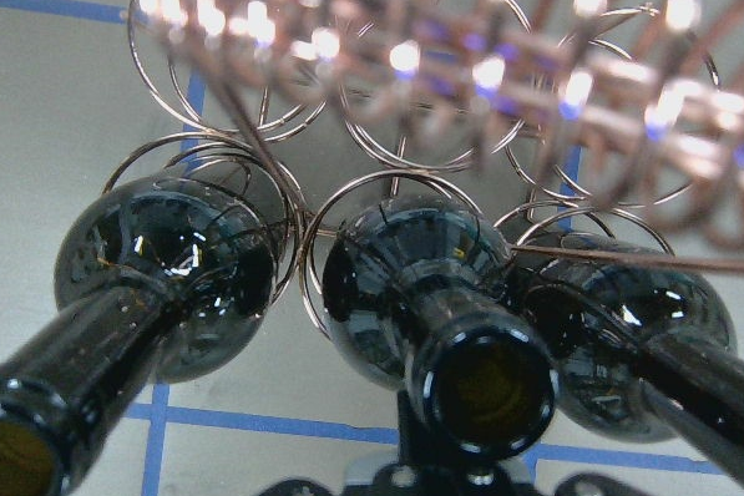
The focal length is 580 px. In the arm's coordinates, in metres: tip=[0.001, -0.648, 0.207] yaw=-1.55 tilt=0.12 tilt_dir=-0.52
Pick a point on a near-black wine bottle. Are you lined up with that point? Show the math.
Near-black wine bottle: at (668, 342)
Where the gripper would land: (409, 385)
Gap right in the picture ≈ 0.077 m
Gap up in the picture ≈ 0.018 m
Picture right, in the arm's axes = (cos(yaw), sin(yaw)) = (cos(-1.55), sin(-1.55)) = (0.021, -1.000)
Picture up, in the arm's axes = (-sin(yaw), cos(yaw)) = (1.000, 0.021)
Move = gap right * picture right + gap up * picture up = 0.077 * (0.021, -1.000) + 0.018 * (1.000, 0.021) = (0.020, -0.077) m
New position = tip + move = (0.001, -0.648) + (0.020, -0.077) = (0.021, -0.725) m
Length of the move = sqrt(0.020^2 + (-0.077)^2) = 0.080 m
Lined up (within 0.02 m)? 0.080 >= 0.02, so no
